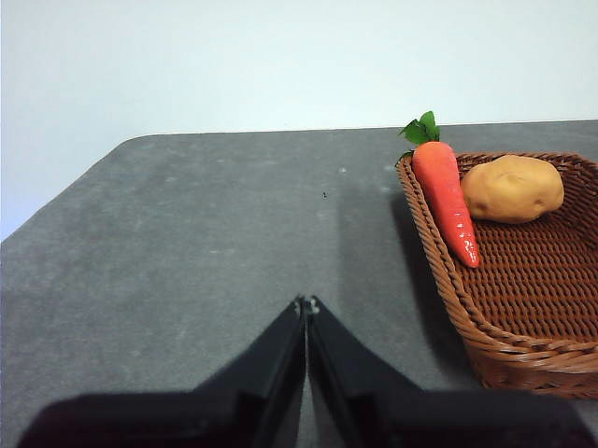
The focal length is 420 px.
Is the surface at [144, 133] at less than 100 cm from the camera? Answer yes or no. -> Yes
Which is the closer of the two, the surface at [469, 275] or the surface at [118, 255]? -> The surface at [469, 275]
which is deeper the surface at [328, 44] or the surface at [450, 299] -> The surface at [328, 44]
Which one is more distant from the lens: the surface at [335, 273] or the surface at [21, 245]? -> The surface at [21, 245]
